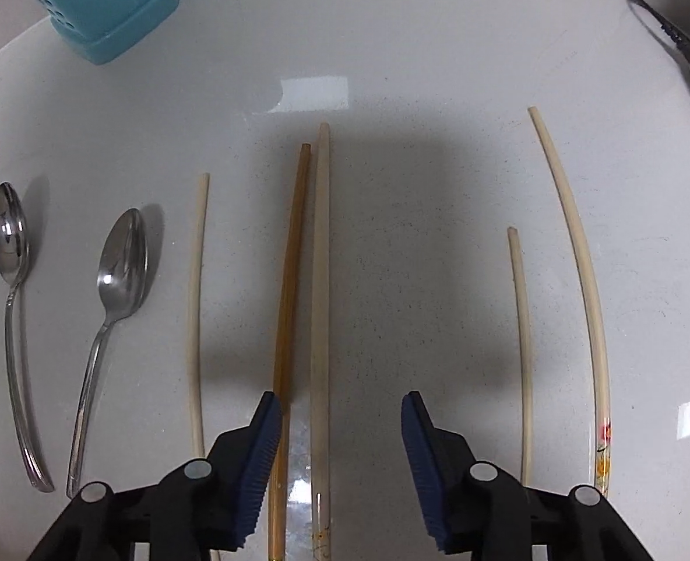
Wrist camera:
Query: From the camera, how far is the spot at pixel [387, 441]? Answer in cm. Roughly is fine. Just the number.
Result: 13
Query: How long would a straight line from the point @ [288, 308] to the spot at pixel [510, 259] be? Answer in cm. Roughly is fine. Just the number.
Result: 10
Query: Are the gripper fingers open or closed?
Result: Open
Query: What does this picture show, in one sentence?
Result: A gripper's view of wooden sticks and metal spoons laid out on a shiny white surface.
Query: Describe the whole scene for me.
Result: Several thin wooden sticks that look like chopsticks are spread out on a glossy white surface, with two metal spoons on the left. Part of a light blue plastic item shows at the top left and a dark cable at the top right. Two dark gripper fingers reach in from the bottom edge.
